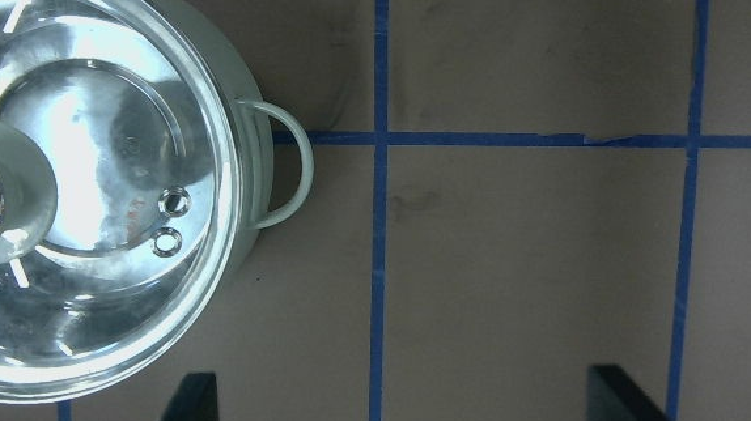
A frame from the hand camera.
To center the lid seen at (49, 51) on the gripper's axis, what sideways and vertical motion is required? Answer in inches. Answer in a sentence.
To aim the arm at the lid seen at (49, 51), jog it 8.1 in left and 4.1 in up.
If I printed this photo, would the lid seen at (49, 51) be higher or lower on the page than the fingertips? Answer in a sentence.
In the photo, the lid seen at (49, 51) appears higher than the fingertips.
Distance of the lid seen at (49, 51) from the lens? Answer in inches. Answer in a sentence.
The camera is separated from the lid seen at (49, 51) by 15.2 in.
